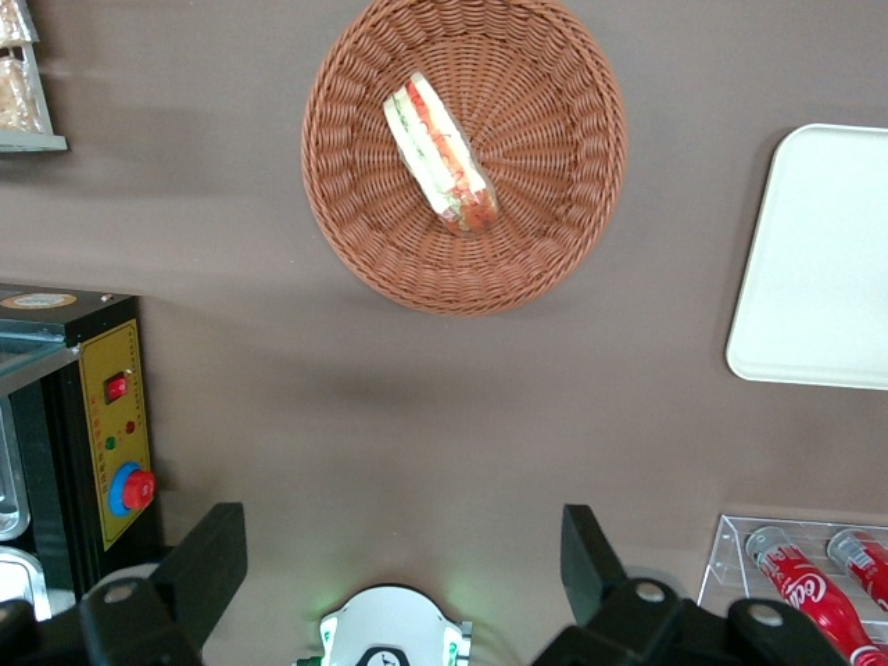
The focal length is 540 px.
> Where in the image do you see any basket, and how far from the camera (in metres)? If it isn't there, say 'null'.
column 555, row 208, 0.541 meters
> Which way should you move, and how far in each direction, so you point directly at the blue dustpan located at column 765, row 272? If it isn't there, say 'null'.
null
